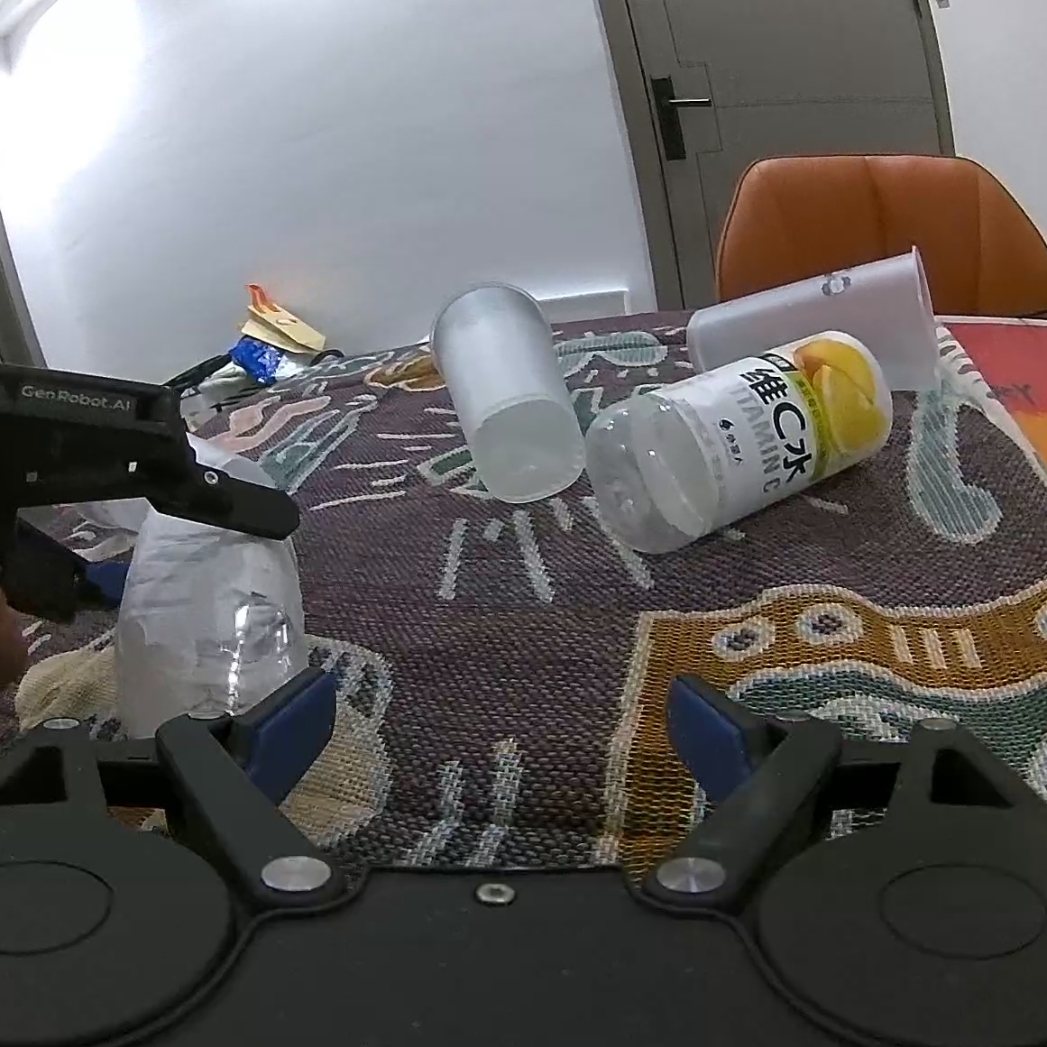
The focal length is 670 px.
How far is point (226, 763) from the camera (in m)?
0.08
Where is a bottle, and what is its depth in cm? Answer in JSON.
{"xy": [684, 459], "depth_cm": 23.4}
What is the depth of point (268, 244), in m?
1.93
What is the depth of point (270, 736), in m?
0.10
